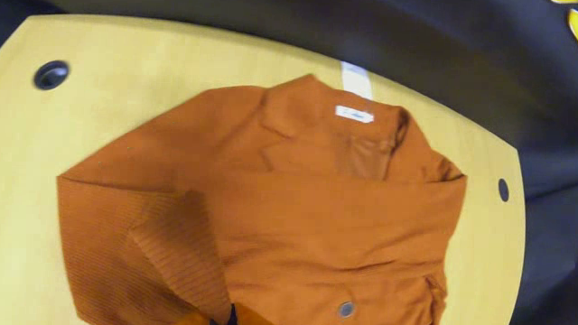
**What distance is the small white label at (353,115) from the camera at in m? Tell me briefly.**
0.399 m.

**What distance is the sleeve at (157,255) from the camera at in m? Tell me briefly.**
0.116 m.

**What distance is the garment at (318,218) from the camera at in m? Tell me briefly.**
0.341 m.

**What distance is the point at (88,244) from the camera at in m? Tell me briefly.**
0.239 m.

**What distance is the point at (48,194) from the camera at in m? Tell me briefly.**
0.240 m.

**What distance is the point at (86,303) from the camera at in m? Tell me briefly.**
0.216 m.

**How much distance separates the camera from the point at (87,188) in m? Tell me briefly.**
Maybe 0.255 m.

